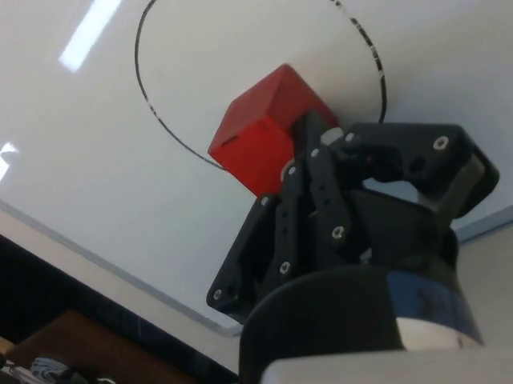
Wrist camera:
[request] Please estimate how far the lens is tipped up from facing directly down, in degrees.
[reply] 50 degrees.
